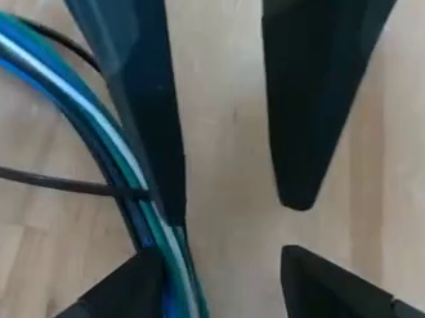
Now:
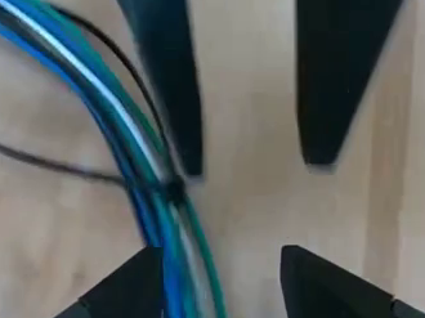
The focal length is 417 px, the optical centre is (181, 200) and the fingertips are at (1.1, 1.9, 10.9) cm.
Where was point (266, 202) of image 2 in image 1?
[247, 219]
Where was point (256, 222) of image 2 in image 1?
[237, 240]
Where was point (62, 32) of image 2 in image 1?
[33, 42]
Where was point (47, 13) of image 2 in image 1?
[15, 23]
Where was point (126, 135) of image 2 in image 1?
[109, 145]
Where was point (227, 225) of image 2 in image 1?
[207, 244]
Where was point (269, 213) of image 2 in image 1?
[250, 230]
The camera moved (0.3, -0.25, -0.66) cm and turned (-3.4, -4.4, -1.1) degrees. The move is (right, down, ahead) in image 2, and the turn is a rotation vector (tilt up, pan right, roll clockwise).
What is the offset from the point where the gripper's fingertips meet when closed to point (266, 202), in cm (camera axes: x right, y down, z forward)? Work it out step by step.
Same point in image 1: (247, 219)
Lens distortion: small
Without the rotation = (247, 219) rotated by (3.4, 4.4, 1.1) degrees = (280, 196)
Parallax in x = 280 - 266 = 14 px
Pixels from centre = 280 - 181 = 99 px
Depth = (focal length * move right - pixels from centre * move ahead) / parallax = (417 * 0.3 - 99 * (-0.66)) / 14 = (125.1 - (-65.34)) / 14 = 190.44 / 14 = 13.6 cm
Right of the camera = (x - centre x) * depth / focal length = (266 - 181) * 13.6 / 417 = 2.8 cm
Down from the camera = (y - centre y) * depth / focal length = (202 - 200) * 13.6 / 417 = 0.1 cm
Offset = (right, down, depth) - fingertips = (2.8, 0.1, 13.6) - (1.1, 1.9, 10.9) = (1.7, -1.8, 2.7) cm
Between the fingers? no
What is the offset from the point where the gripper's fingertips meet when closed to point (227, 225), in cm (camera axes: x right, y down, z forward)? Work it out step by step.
Same point in image 1: (207, 244)
Lens distortion: small
Without the rotation = (207, 244) rotated by (3.4, 4.4, 1.1) degrees = (239, 220)
Parallax in x = 239 - 227 = 12 px
Pixels from centre = 239 - 181 = 58 px
Depth = (focal length * move right - pixels from centre * move ahead) / parallax = (417 * 0.3 - 58 * (-0.66)) / 12 = (125.1 - (-38.28)) / 12 = 163.38 / 12 = 13.6 cm
Right of the camera = (x - centre x) * depth / focal length = (227 - 181) * 13.6 / 417 = 1.5 cm
Down from the camera = (y - centre y) * depth / focal length = (225 - 200) * 13.6 / 417 = 0.8 cm
Offset = (right, down, depth) - fingertips = (1.5, 0.8, 13.6) - (1.1, 1.9, 10.9) = (0.4, -1.1, 2.7) cm
Between the fingers? no
